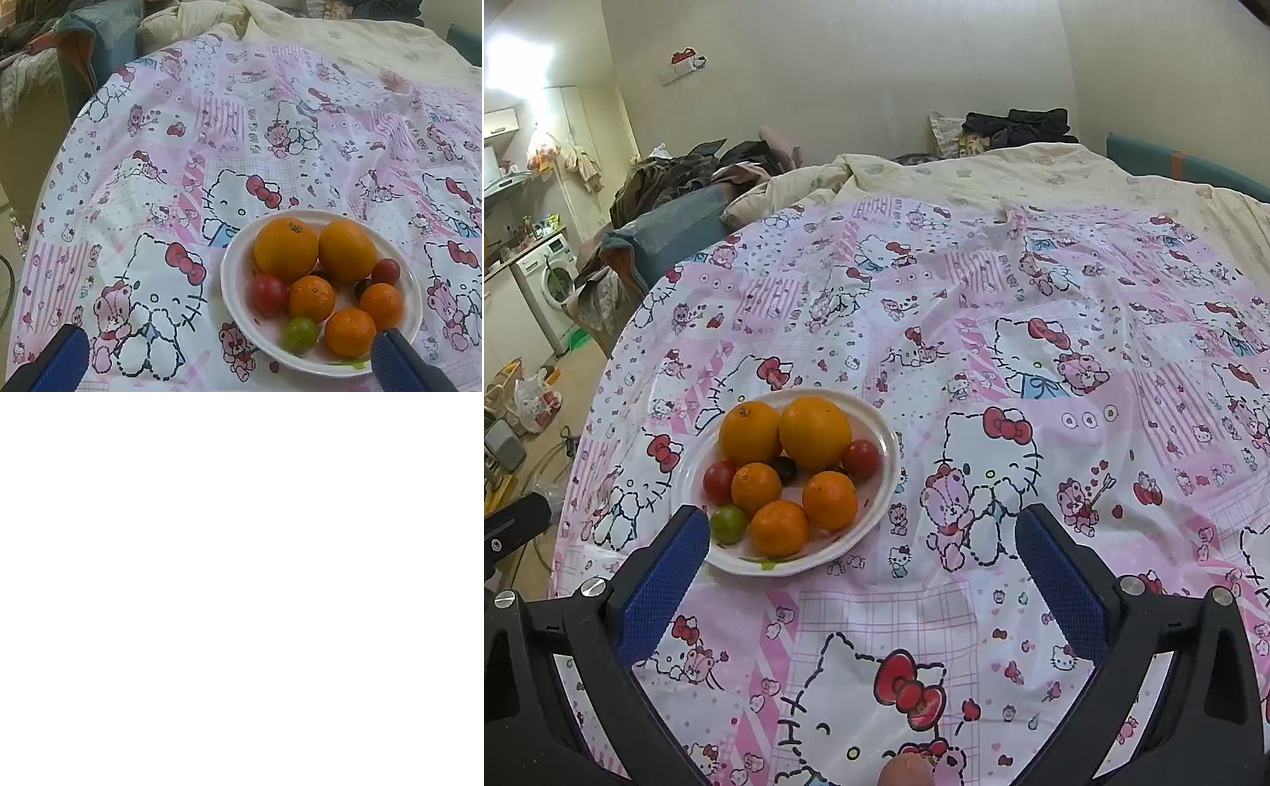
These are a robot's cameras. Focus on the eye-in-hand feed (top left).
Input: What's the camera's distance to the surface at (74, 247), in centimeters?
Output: 32.6 cm
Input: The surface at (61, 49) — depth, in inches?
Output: 15.7 in
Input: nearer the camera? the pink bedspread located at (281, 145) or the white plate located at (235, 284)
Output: the white plate
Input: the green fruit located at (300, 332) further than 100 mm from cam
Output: yes
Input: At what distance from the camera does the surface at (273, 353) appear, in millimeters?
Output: 227 mm
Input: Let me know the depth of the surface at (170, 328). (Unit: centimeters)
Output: 24.8 cm
